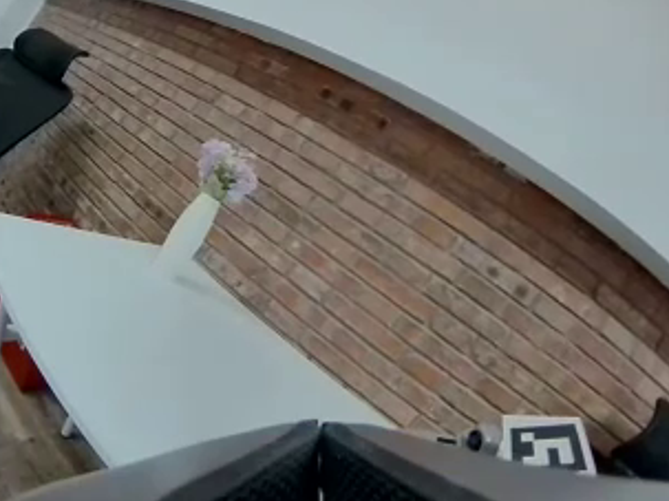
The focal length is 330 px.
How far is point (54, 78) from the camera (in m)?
0.890
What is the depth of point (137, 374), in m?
0.400
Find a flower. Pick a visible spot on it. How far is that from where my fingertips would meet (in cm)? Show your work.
Where the fingertips would meet: at (343, 410), depth ≈ 11.0 cm
Flower: at (224, 166), depth ≈ 66.3 cm
Ahead = object depth − fingertip depth = 66.3 − 11.0 = 55.3 cm
Right of the fingertips ≈ -20.8 cm
Down from the fingertips ≈ -24.3 cm
Straight-line distance = √(ahead² + right² + down²) = √(55.3² + (-20.8)² + (-24.3)²) = 63.9 cm
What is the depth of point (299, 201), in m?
0.898
